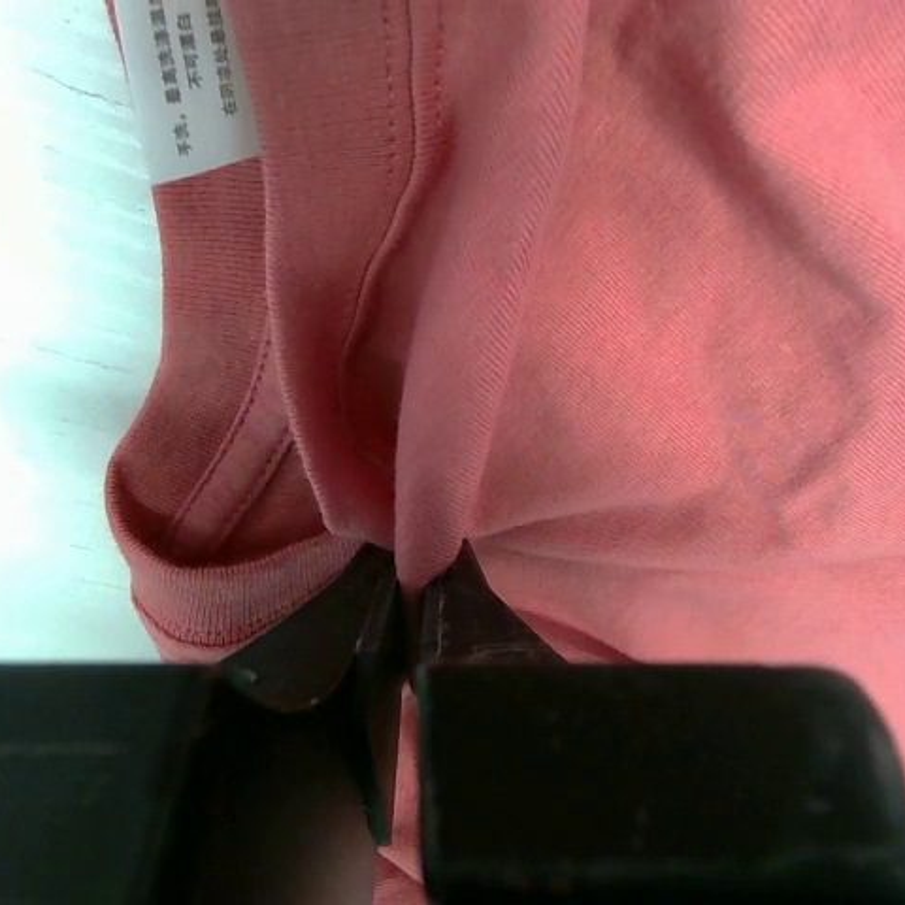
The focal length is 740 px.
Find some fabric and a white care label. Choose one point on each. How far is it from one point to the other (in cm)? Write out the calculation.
Fabric: pixel (660, 300), depth ~ 12.1 cm
White care label: pixel (195, 117), depth ~ 10.2 cm
Difference in the image plane ~ 7.3 cm
Depth difference = 12.1 - 10.2 = 1.9 cm
Total distance = sqrt(difference in the image plane**2 + depth difference**2) = sqrt(7.3**2 + 1.9**2) = 7.5 cm
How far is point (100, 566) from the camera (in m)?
0.153
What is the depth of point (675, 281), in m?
0.120
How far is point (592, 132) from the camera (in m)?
0.108
